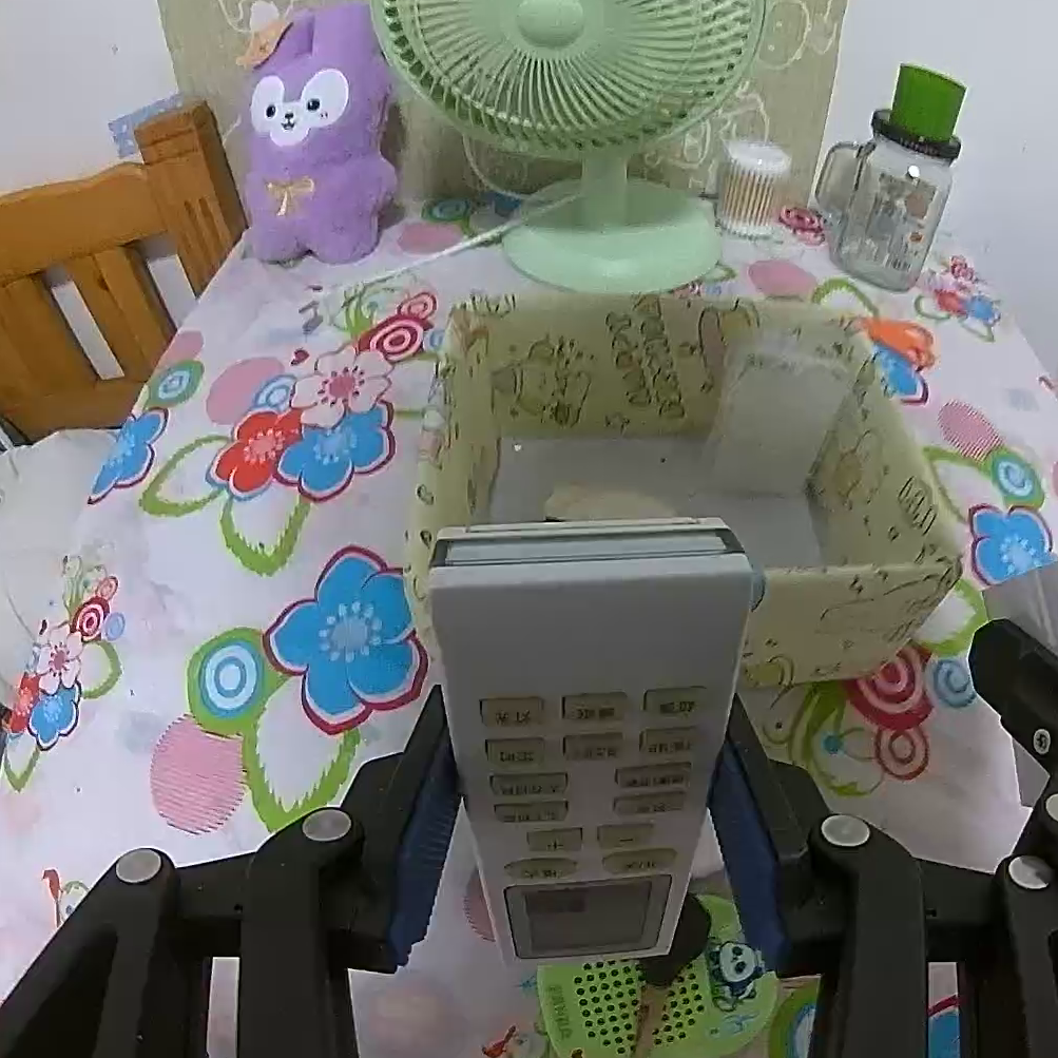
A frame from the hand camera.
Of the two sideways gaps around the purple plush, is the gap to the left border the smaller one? Yes
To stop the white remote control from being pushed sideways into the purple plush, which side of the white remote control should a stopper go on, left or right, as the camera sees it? Left
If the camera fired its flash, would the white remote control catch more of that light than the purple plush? Yes
